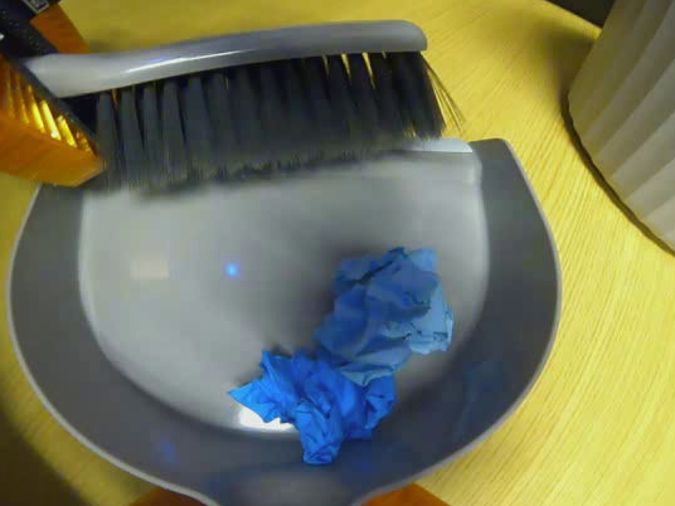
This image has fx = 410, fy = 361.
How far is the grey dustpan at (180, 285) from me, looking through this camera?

15.5cm

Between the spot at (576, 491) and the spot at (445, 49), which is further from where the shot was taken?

the spot at (445, 49)

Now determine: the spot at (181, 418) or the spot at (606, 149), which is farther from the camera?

the spot at (606, 149)

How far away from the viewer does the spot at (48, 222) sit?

13.7cm

